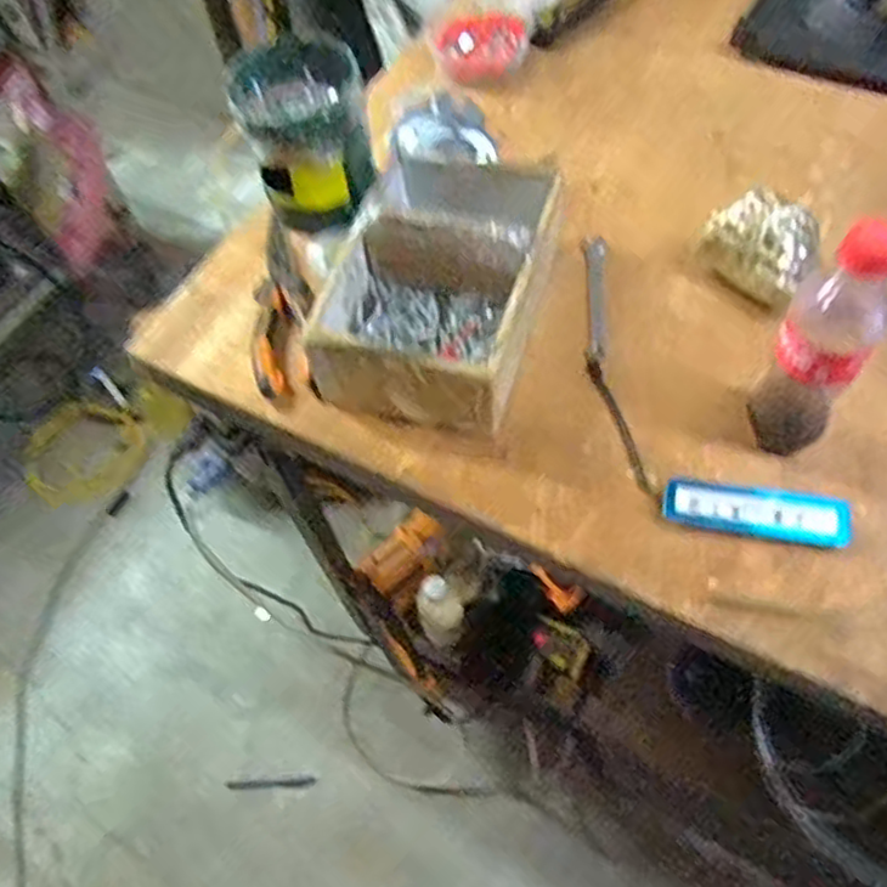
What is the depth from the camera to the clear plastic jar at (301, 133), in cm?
69.6
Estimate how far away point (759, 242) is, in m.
0.60
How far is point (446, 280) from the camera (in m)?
0.58
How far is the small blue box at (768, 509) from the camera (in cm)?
54.2
